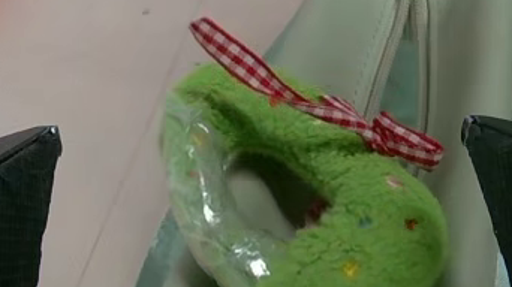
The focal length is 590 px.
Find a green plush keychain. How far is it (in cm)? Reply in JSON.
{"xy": [358, 266], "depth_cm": 11.9}
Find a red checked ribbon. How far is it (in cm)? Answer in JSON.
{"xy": [385, 135], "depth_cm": 14.0}
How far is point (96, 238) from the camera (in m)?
0.337
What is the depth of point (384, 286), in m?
0.116
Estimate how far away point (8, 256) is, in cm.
7.7
